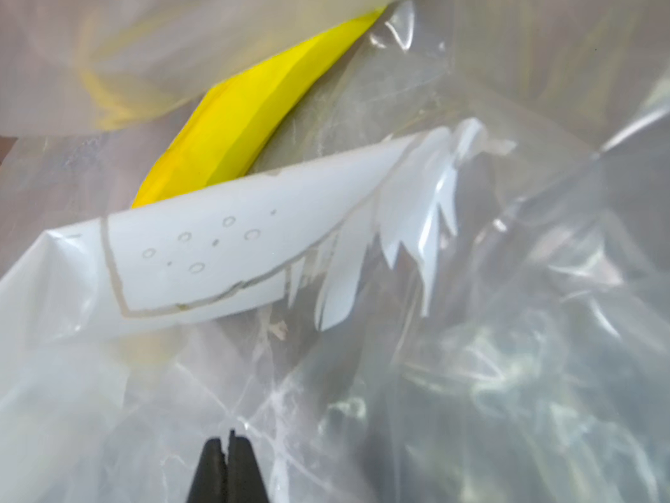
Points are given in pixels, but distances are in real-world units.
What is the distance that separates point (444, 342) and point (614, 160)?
5.8cm

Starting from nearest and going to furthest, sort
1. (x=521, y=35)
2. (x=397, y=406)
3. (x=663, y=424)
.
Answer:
(x=663, y=424) < (x=397, y=406) < (x=521, y=35)

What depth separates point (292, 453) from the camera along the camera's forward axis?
0.133 metres

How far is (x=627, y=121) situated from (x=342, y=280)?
8.1cm

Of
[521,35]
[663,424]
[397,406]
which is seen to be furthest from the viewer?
[521,35]

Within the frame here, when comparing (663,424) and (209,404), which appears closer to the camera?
(663,424)

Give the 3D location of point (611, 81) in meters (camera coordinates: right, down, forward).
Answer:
(0.068, -0.042, 0.129)

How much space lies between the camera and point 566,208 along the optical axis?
0.123m

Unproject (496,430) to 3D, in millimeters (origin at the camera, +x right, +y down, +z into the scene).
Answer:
(34, 37, 114)

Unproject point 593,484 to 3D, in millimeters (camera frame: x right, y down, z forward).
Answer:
(48, 42, 104)

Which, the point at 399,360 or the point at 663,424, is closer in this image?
the point at 663,424

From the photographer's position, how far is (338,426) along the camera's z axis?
130 millimetres

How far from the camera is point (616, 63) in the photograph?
0.129m

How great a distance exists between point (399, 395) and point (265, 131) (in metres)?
0.107

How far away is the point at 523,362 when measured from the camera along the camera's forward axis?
11.6 cm

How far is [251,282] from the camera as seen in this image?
141 millimetres

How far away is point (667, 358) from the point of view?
0.106 meters

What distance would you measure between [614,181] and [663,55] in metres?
0.033

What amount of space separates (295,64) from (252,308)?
9.1 centimetres

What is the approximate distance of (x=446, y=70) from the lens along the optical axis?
154mm

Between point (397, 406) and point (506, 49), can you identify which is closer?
point (397, 406)

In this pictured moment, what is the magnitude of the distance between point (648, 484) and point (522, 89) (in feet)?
0.304

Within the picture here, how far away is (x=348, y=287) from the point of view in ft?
0.470
